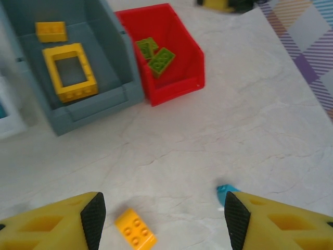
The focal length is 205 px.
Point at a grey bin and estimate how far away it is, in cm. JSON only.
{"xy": [94, 111], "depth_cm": 31.9}
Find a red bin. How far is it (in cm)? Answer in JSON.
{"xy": [174, 91], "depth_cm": 37.7}
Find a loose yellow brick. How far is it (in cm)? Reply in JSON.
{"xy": [136, 235], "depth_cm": 27.4}
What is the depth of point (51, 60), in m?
0.353
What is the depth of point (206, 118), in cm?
41.3
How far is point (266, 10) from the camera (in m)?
0.655
